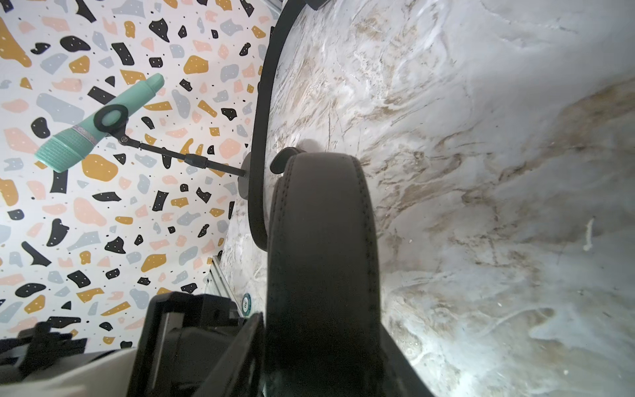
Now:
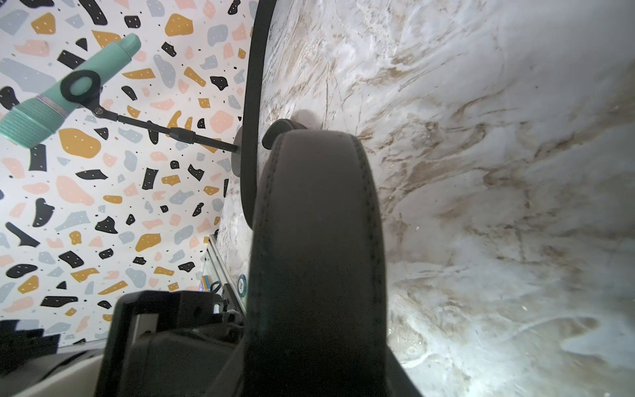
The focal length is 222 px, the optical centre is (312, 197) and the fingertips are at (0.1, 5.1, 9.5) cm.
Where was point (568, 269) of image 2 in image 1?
[530, 269]
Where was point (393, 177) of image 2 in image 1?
[388, 197]
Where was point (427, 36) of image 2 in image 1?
[413, 83]
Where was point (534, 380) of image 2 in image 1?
[511, 367]
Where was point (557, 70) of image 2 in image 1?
[511, 113]
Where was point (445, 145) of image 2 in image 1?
[430, 171]
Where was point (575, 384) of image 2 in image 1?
[542, 365]
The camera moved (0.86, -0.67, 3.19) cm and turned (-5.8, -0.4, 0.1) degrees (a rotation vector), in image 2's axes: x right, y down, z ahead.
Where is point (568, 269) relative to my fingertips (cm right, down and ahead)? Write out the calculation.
In image 1: (530, 269)
Lens distortion: small
Without the rotation = (530, 269) rotated by (5.8, 0.4, -0.1) degrees = (527, 245)
Parallax in x = 527 − 568 = -41 px
Pixels from centre = 527 − 312 = 215 px
Depth = (focal length × move right − pixels from centre × move ahead) / parallax = (222 × 0.86 − 215 × 3.19) / (-41) = (190.92 − 685.85) / (-41) = -494.93 / (-41) = 12.1 cm
Right of the camera ≈ 14.0 cm
Down from the camera ≈ 3.7 cm
From the fingertips = (right, down, depth) − fingertips = (14.0, 3.7, 12.1) − (0.1, 5.1, 9.5) = (13.9, -1.4, 2.6) cm
Between the fingers? no
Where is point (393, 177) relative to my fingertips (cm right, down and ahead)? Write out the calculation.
In image 1: (388, 197)
Lens distortion: small
Without the rotation = (388, 197) rotated by (5.8, 0.4, -0.1) degrees = (390, 174)
Parallax in x = 390 − 393 = -3 px, too small to triangulate
Depth by eye ≈ 21.1 cm
Right of the camera = (x − centre x) × depth / focal length = (393 − 312) × 21.1 / 222 = 7.7 cm
Down from the camera = (y − centre y) × depth / focal length = (177 − 197) × 21.1 / 222 = -1.9 cm
From the fingertips = (right, down, depth) − fingertips = (7.7, -1.9, 21.1) − (0.1, 5.1, 9.5) = (7.6, -7.0, 11.6) cm
Between the fingers? no
